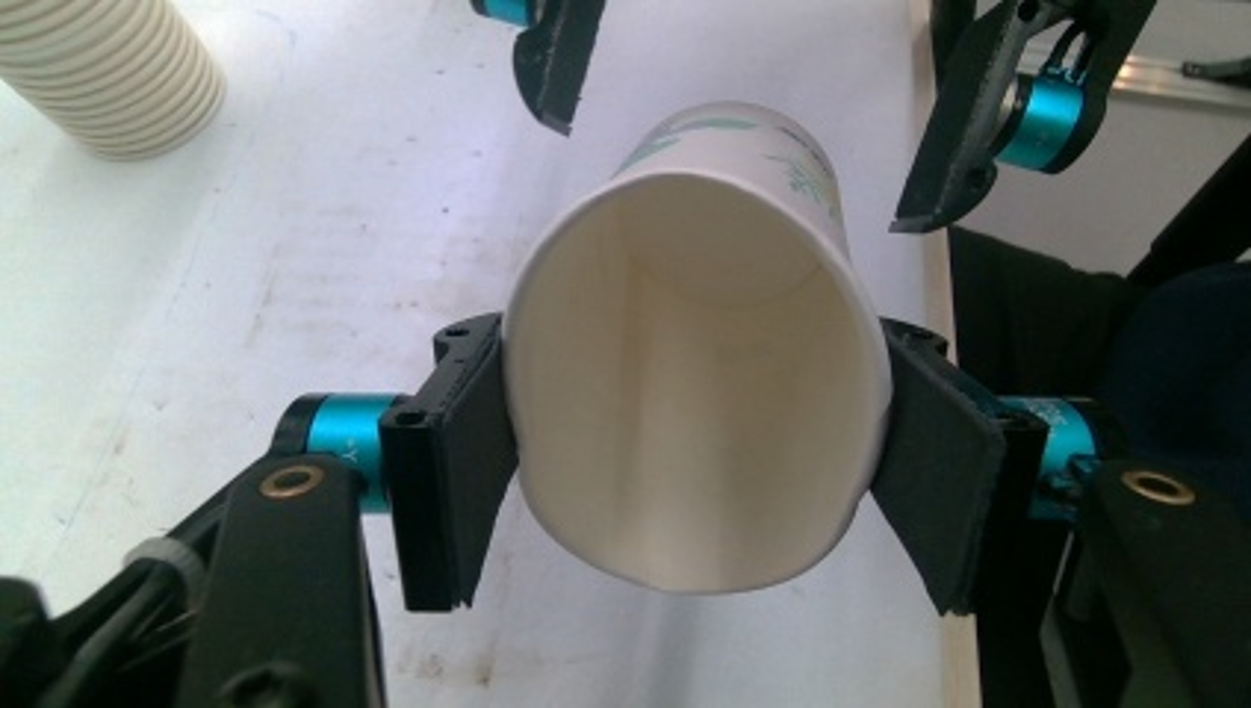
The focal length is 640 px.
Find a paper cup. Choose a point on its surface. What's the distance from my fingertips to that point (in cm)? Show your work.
Where the fingertips would meet: pixel (680, 395), depth ≈ 11.4 cm
Paper cup: pixel (697, 364), depth ≈ 14.8 cm
Ahead = object depth - fingertip depth = 14.8 - 11.4 = 3.4 cm
Right of the fingertips ≈ 0.7 cm
Down from the fingertips ≈ -0.5 cm
Total distance = √(ahead² + right² + down²) = √(3.4² + 0.7² + (-0.5)²) = 3.5 cm
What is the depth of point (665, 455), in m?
0.127
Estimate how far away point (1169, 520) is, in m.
0.064
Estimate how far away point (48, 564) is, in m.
0.220
